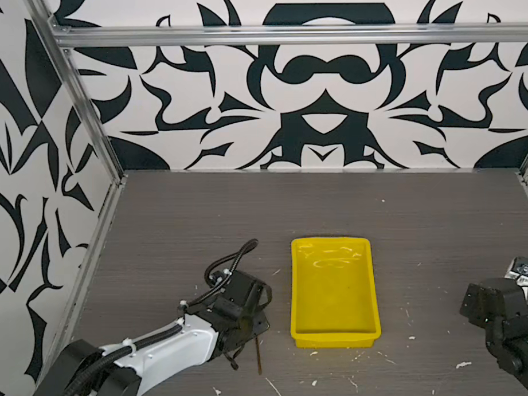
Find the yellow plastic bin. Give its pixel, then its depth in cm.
(334, 301), 97.1 cm
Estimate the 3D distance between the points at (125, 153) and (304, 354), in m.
0.761
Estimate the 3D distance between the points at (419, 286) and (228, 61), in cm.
69.2
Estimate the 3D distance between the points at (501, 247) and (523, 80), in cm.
41.9
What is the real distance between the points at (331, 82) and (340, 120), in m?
0.117
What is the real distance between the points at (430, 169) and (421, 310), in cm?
47.8
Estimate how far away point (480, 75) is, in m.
1.050
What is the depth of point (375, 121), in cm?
115.8
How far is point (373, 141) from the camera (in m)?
1.218
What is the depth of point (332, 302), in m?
0.969
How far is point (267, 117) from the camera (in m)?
1.141
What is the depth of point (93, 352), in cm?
47.4
